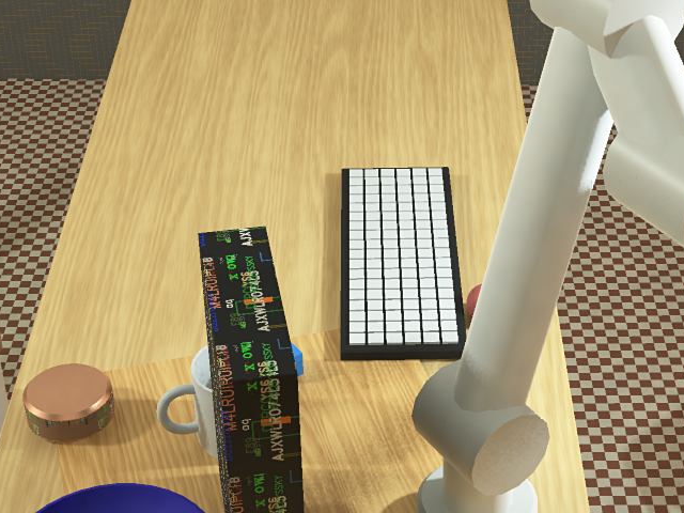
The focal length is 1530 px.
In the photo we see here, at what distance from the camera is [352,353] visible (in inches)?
61.44

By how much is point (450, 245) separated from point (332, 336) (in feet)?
0.640

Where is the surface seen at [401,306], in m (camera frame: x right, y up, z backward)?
(0.063, -0.053, -1.620)

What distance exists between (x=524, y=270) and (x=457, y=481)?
0.698ft

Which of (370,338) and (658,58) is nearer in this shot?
(658,58)

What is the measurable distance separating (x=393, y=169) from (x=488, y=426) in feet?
2.106

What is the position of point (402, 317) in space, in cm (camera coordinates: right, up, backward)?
(6.3, -6.4, -160.3)

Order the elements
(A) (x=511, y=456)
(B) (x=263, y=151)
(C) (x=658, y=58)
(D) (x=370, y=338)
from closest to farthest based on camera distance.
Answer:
(C) (x=658, y=58) < (A) (x=511, y=456) < (D) (x=370, y=338) < (B) (x=263, y=151)

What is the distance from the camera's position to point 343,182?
1.826m

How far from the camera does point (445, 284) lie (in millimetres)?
1645

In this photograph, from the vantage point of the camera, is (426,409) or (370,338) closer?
(426,409)

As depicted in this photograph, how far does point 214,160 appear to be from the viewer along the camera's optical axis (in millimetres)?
1905

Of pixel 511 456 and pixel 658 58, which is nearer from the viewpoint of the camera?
pixel 658 58

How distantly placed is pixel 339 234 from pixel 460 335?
0.248 metres

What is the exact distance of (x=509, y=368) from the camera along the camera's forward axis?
4.079 ft

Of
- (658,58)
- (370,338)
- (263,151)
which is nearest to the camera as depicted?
(658,58)

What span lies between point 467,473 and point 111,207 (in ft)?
2.334

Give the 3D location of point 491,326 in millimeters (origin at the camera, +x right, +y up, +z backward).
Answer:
(120, -56, -1235)

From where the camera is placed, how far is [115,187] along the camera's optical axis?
185.8cm

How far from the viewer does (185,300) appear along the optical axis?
166.5cm

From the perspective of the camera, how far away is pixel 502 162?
1.887 metres

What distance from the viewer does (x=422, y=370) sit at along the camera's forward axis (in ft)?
5.097

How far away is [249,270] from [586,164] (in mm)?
280
